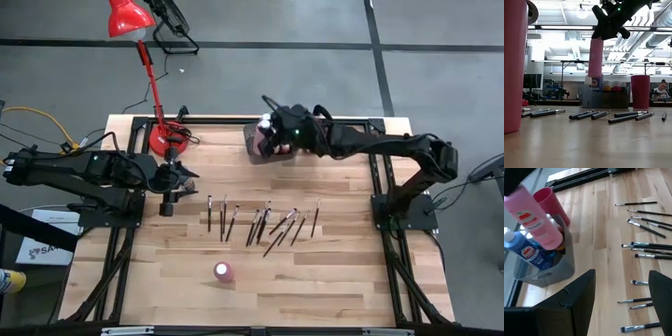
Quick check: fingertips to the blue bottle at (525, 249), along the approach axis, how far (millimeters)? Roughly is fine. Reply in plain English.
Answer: Along the tool axis, the blue bottle at (525, 249) sits beyond the tool tip by 257 mm.
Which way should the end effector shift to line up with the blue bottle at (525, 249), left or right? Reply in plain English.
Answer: Relative to the gripper, the blue bottle at (525, 249) is on the left.
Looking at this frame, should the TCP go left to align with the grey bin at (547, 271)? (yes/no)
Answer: yes
